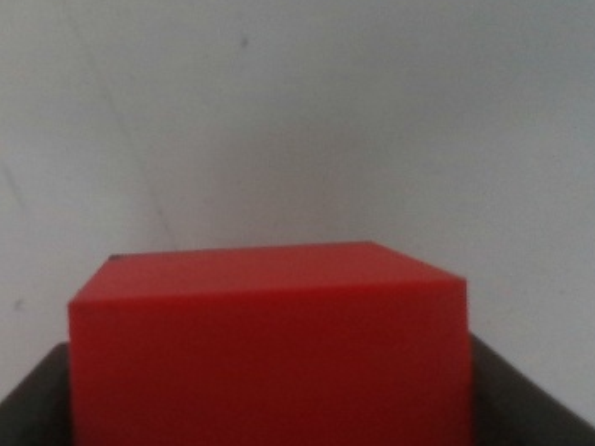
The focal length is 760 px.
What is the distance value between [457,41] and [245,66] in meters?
0.046

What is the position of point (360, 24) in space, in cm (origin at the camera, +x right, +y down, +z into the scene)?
(1.4, -4.3, 16.5)

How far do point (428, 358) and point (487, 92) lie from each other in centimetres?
8.4

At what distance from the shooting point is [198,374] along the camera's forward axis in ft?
0.324

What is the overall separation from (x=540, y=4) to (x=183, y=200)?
89 mm

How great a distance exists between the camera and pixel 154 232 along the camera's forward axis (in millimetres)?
160

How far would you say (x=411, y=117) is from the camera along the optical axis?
0.167m

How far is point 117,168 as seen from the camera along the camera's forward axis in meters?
0.158

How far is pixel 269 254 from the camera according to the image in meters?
0.146

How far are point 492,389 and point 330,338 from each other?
0.021 metres

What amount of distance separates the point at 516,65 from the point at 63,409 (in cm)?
12.2

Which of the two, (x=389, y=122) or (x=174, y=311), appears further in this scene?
(x=389, y=122)

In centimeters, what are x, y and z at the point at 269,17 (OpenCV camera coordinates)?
(-0.6, -4.4, 16.2)

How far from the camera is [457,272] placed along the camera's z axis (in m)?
0.171

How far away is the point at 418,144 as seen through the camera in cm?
16.8

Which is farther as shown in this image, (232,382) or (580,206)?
(580,206)

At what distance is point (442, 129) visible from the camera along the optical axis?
168 mm

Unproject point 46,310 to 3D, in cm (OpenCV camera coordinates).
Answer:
(-5.2, 1.8, 15.7)

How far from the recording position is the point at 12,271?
0.156 m

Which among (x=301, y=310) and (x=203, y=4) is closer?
(x=301, y=310)

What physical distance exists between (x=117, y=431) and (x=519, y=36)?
122mm
